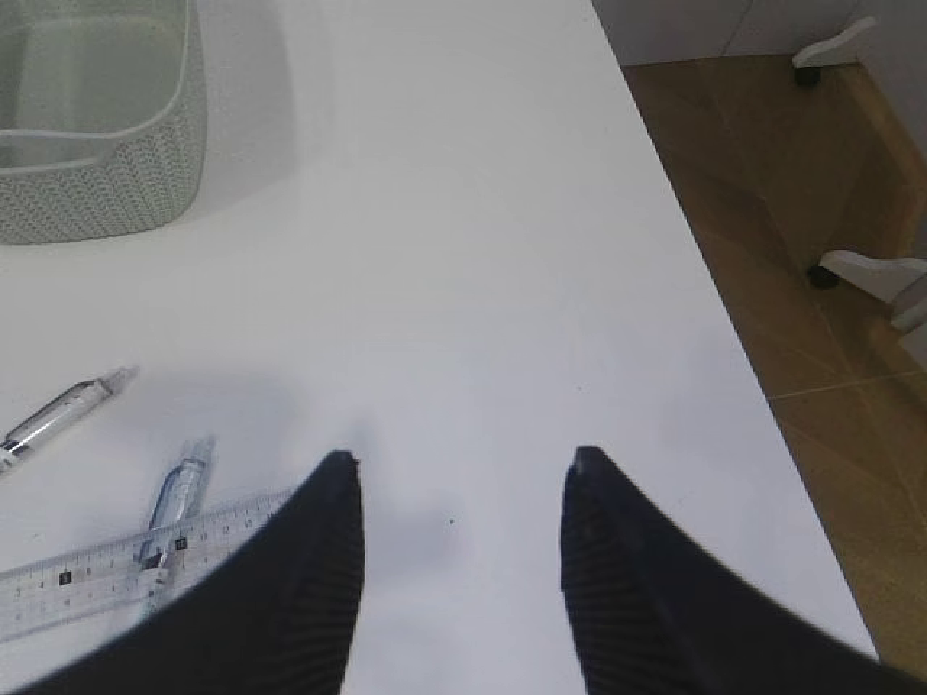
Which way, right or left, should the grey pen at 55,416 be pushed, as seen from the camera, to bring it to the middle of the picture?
right
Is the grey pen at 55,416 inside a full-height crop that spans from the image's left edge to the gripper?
yes
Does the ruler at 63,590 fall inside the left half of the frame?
yes
